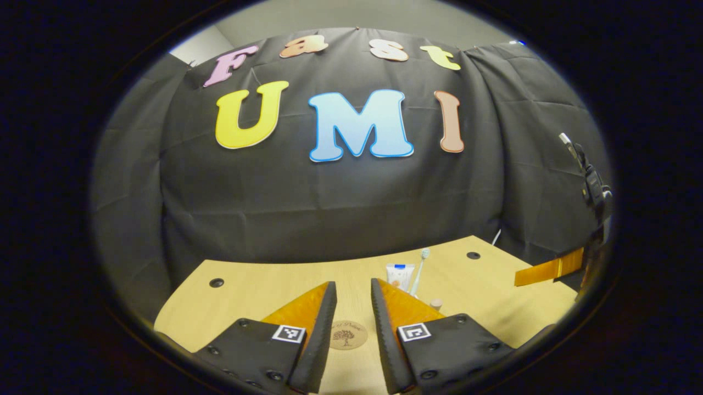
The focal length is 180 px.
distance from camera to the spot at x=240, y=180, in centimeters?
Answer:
58.5 centimeters, roughly.
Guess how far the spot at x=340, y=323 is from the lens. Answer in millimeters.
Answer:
The spot at x=340, y=323 sits about 321 millimeters away.
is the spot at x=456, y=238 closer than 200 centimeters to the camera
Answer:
yes
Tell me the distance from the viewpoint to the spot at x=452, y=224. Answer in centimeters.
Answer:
Maybe 74.2 centimeters.
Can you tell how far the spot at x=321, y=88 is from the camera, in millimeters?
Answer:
Approximately 596 millimeters.
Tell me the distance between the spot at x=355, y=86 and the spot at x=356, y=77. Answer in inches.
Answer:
About 2.7 inches, straight-line.
